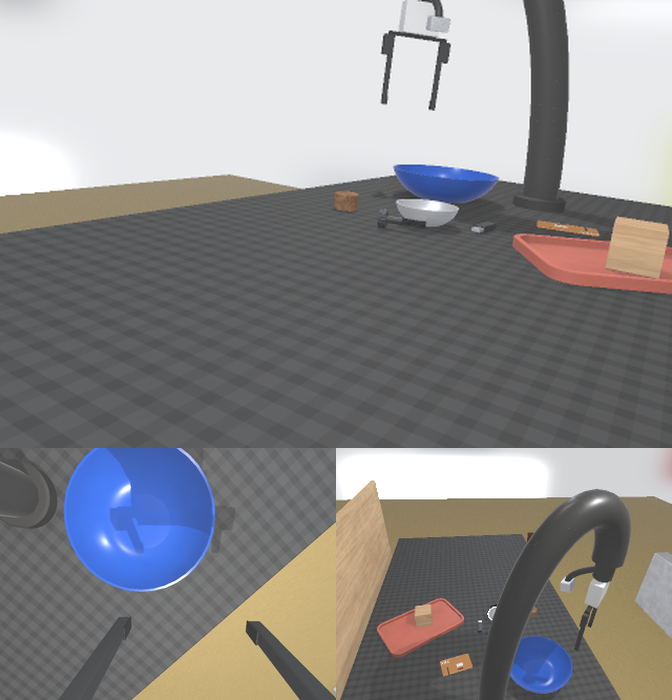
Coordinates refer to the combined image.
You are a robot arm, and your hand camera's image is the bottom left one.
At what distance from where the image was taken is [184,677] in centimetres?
133.1

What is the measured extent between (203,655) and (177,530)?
1230 millimetres

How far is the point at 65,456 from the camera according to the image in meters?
0.26

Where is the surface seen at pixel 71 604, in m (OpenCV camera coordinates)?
(-0.159, 0.050, 0.301)

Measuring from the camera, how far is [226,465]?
0.848 feet

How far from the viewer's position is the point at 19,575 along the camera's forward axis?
0.29m

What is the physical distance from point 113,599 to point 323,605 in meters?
1.46

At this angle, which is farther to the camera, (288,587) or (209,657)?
(209,657)

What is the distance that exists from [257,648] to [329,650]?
50.0 centimetres

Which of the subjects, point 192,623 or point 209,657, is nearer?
point 192,623

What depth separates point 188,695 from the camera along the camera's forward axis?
1.36 meters

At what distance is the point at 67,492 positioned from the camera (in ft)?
0.73

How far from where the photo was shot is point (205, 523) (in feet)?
0.78

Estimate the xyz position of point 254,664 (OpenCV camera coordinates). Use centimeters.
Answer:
(61.4, 64.2, 130.3)

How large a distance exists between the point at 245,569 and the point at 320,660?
1513 mm

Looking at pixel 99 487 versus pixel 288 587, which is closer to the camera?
pixel 99 487

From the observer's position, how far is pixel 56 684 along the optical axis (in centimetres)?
32.9
